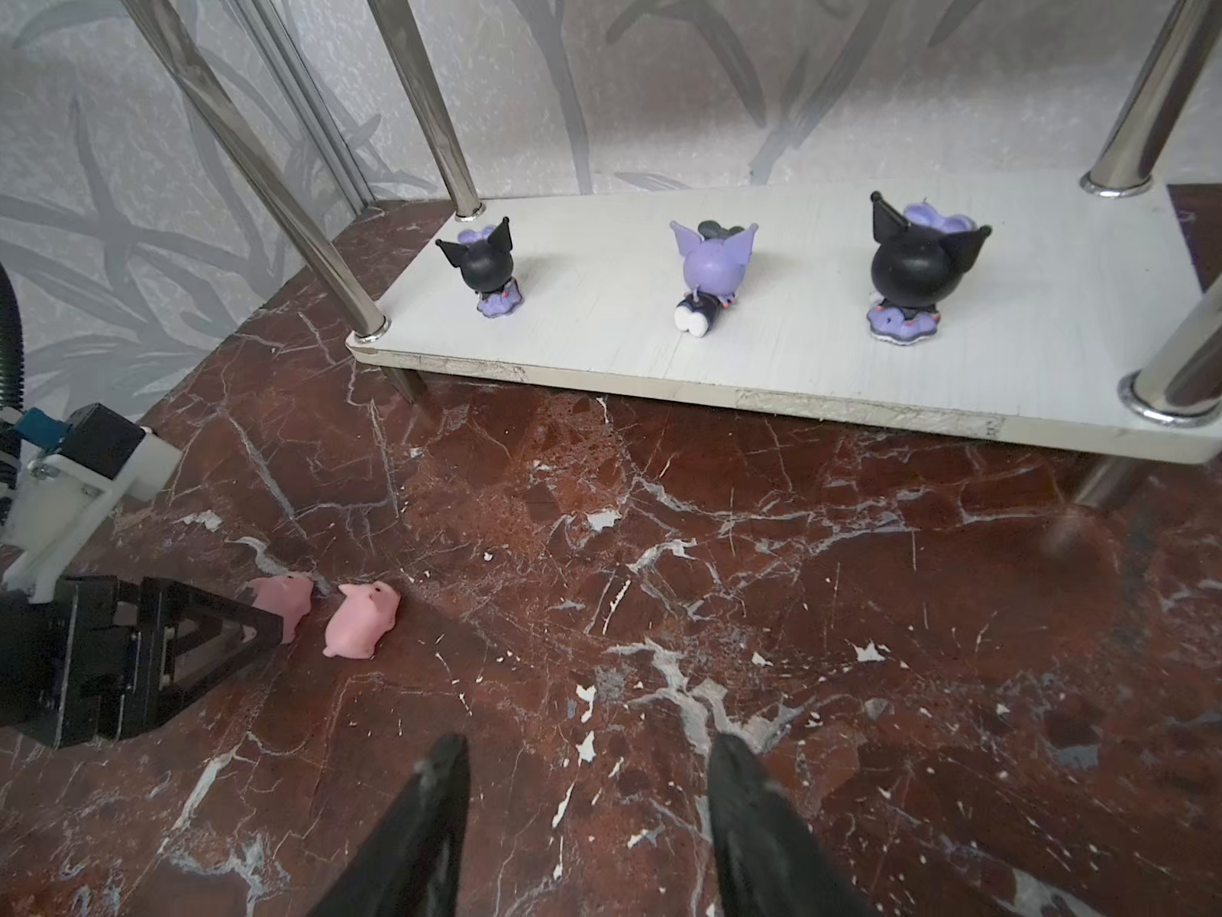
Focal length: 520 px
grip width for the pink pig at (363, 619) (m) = 0.03
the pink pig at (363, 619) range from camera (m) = 0.30
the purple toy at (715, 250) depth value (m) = 0.29
